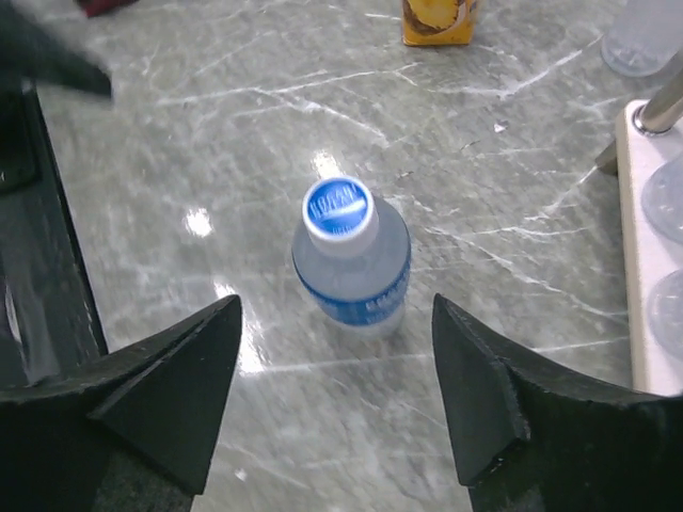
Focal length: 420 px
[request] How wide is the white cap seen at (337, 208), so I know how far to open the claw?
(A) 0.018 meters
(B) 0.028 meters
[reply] (B)
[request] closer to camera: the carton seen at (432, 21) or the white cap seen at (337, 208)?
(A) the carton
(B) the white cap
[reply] (B)
